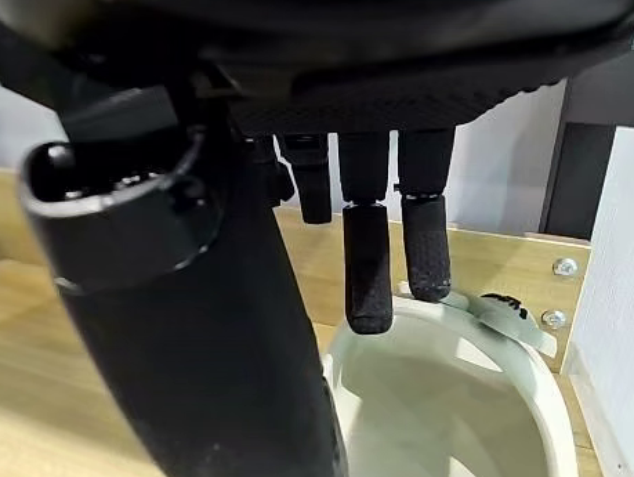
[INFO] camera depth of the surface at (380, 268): 6 inches
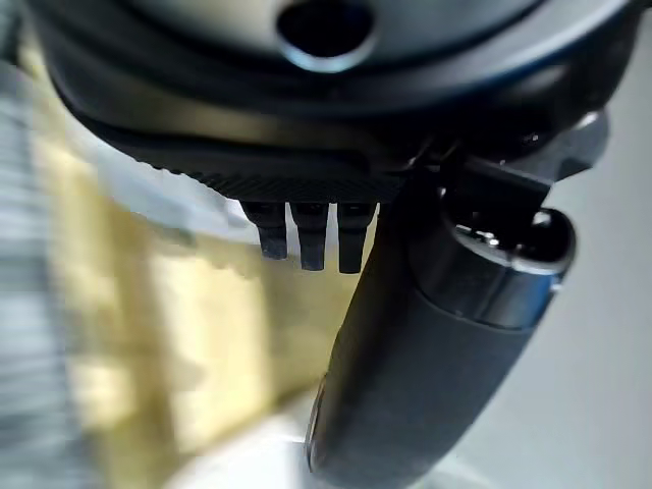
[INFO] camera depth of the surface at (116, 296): 6 inches
